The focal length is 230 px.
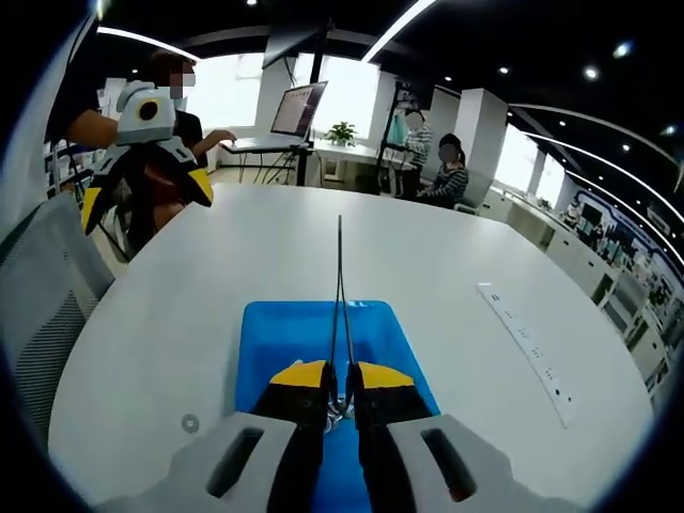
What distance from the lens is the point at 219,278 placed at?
0.25 metres

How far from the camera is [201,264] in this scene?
0.880 feet

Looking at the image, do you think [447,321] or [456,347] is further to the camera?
[447,321]

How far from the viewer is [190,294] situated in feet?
0.72

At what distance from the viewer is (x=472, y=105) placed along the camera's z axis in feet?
9.42

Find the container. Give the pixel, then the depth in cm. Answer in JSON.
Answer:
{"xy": [268, 342], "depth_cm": 18.0}

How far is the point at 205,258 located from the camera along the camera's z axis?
28.2 centimetres

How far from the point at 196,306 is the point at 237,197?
377 mm

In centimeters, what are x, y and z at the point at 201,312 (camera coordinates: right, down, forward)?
(-15.2, 5.5, 20.4)

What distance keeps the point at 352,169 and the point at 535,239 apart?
2.79 metres

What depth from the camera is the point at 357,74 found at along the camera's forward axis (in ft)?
10.26

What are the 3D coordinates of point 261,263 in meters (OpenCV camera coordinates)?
(-0.113, 0.003, 0.297)

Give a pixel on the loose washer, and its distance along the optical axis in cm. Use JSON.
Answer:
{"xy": [190, 424], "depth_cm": 10.7}

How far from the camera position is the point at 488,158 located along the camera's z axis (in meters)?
3.25

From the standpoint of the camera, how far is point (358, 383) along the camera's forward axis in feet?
0.29

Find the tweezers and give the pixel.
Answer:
(340, 280)

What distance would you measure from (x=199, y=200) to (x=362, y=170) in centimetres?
258.4

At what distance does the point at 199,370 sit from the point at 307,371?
131 mm

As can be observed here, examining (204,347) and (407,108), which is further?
(407,108)

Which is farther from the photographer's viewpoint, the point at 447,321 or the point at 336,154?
the point at 336,154
